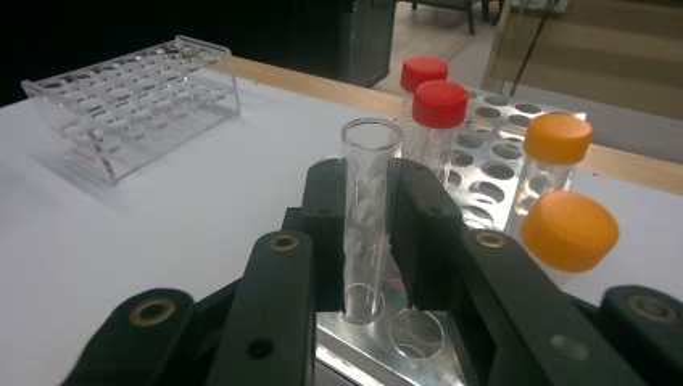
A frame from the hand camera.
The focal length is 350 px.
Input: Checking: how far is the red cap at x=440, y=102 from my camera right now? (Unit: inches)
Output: 5.2 inches.
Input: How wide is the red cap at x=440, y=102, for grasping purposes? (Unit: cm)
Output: 1.9 centimetres.
